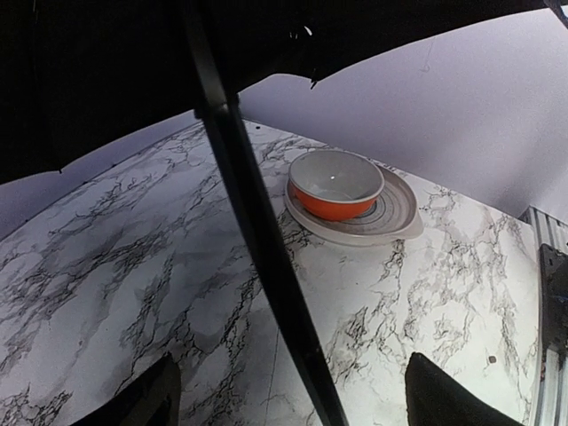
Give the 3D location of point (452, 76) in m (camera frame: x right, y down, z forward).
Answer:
(0.279, -0.244, 0.423)

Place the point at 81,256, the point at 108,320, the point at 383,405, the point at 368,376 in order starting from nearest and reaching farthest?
the point at 383,405, the point at 368,376, the point at 108,320, the point at 81,256

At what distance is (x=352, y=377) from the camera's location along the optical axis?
23.5cm

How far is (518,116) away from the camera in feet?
1.274

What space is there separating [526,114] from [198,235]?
0.554m

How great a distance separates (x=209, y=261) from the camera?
0.333 meters

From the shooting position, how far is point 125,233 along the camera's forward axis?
14.21 inches

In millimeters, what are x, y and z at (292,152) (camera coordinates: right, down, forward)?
(5, -121, 537)

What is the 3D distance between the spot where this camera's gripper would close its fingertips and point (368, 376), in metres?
0.180

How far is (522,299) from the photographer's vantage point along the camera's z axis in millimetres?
291

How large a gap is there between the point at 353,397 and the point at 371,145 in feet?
1.601

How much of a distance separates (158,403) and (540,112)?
1.947 feet

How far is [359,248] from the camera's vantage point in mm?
358

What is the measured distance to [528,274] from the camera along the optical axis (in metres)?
0.321

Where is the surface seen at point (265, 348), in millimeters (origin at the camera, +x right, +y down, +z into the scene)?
(-22, 118, 256)

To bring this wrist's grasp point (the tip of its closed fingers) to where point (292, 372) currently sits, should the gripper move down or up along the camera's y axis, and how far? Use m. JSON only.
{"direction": "down", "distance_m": 0.081}

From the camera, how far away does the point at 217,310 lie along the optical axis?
0.284 metres

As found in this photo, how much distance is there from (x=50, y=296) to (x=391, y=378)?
384 millimetres

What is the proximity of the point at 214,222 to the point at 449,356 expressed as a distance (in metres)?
0.319

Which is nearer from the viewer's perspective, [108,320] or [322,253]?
[108,320]

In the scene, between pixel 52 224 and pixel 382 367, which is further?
pixel 52 224

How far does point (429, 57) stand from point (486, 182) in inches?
10.11

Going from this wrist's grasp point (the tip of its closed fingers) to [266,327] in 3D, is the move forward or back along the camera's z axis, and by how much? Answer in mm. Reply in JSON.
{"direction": "forward", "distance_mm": 180}

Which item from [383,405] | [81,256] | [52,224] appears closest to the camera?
[383,405]

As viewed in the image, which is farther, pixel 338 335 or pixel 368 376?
pixel 338 335

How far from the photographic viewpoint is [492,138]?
1.438 feet

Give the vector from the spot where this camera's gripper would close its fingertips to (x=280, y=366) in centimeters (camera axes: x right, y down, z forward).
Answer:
(-0.9, 7.7, 15.0)
